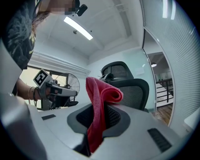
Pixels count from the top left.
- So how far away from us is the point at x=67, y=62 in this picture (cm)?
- Maybe 175.1 cm.
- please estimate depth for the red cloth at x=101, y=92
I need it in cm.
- Around 9.2 cm.
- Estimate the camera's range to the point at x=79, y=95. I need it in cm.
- It's roughly 248.7 cm from the lens.
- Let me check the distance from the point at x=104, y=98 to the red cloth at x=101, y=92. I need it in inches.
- 0.5 in
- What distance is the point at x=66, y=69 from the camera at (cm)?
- The camera is 208.2 cm from the point at x=66, y=69.
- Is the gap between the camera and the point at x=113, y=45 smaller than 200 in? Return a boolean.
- True
